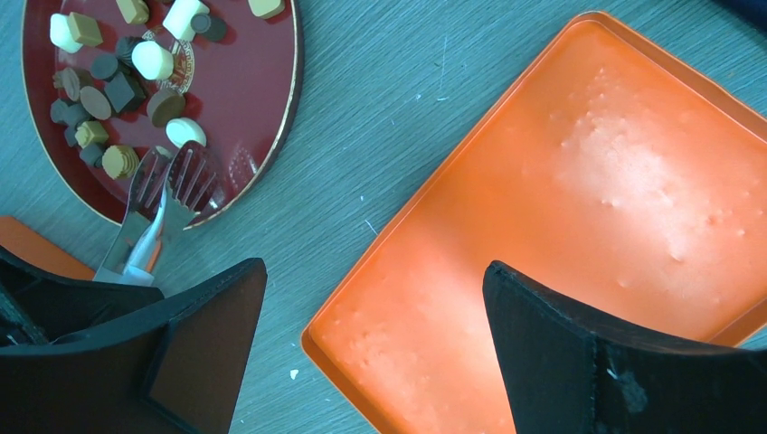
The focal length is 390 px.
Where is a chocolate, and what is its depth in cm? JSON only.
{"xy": [126, 95], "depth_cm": 34.5}
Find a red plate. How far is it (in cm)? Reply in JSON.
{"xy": [238, 74], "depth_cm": 32.7}
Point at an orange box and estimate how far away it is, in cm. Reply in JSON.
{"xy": [598, 189], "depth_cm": 25.7}
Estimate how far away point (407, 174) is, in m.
0.296
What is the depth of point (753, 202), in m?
0.231
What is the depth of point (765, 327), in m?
0.237
